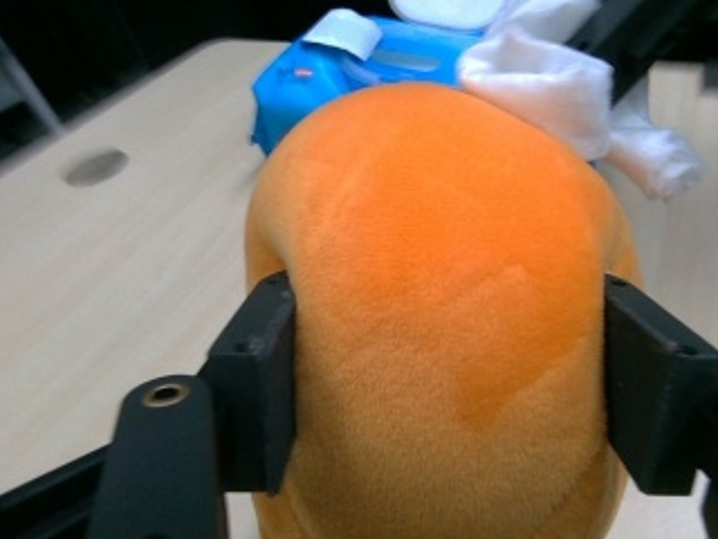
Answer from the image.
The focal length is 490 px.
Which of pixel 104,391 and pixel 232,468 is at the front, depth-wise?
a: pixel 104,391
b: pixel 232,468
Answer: b
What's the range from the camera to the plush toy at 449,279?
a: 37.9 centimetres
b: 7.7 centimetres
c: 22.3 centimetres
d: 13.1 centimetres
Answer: b
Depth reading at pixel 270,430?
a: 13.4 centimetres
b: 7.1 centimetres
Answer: b
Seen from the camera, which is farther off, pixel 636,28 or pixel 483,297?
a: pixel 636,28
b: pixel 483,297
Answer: a
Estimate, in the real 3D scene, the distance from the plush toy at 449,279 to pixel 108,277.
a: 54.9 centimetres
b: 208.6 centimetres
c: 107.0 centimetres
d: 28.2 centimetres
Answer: d
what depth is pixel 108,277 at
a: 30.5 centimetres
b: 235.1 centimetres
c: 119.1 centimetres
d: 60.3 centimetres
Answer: a
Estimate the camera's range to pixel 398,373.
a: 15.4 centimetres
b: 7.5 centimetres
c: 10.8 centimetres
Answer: b
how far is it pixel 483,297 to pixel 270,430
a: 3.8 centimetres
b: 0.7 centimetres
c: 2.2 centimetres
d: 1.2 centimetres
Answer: a
